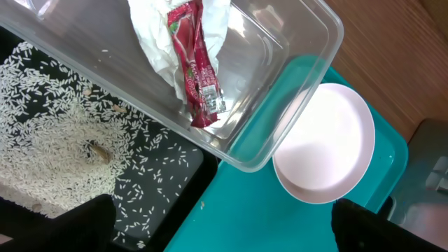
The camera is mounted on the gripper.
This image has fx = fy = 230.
With respect to the fingers, the black tray at (185, 164) is located on the left.
The side offset from the fingertips to the tub at (308, 78) works out to 88 mm right.
Along the tool axis, the black tray at (185, 164) sits beyond the tool tip by 183 mm.
Moving straight along its axis, the tool tip reaches the level of the tub at (308, 78) after 166 mm.
